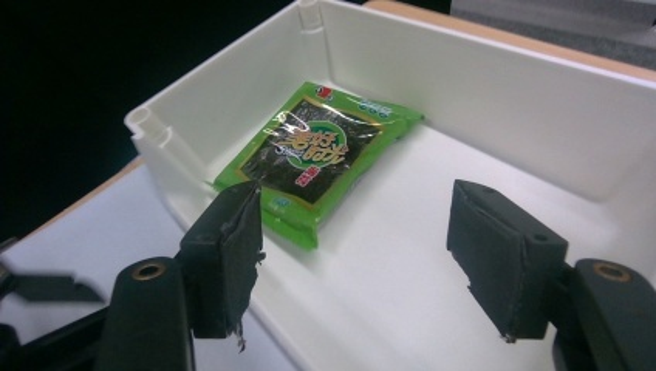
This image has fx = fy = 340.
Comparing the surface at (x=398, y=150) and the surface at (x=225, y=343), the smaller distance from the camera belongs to the surface at (x=225, y=343).
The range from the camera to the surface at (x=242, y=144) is 309 millimeters.
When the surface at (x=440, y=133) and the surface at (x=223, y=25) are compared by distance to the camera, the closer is the surface at (x=440, y=133).
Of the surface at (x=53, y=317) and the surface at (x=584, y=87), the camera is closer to the surface at (x=584, y=87).
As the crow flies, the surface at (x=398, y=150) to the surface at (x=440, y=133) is 37 millimeters.
